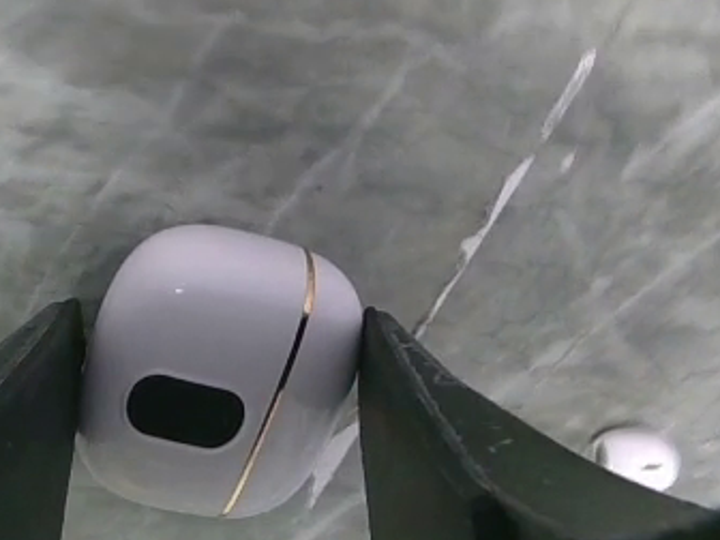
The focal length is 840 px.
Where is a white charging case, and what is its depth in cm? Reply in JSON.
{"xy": [215, 371], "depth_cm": 13.2}
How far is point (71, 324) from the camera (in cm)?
13.7
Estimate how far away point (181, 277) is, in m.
0.129
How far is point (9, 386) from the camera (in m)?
0.105
